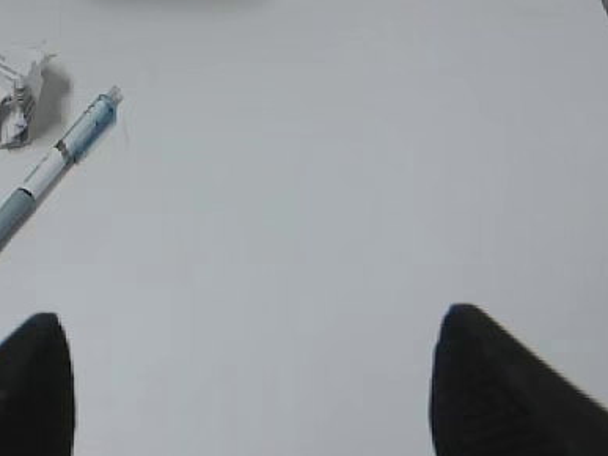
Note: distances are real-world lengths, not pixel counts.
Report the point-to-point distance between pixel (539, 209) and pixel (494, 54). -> approximately 12.6 cm
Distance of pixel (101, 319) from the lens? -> approximately 37.4 cm
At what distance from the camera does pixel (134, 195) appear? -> approximately 42.0 cm
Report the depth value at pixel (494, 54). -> approximately 50.6 cm
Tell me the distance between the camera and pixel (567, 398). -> approximately 9.3 cm
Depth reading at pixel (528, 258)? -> approximately 41.4 cm
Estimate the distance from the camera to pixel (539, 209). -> approximately 43.4 cm
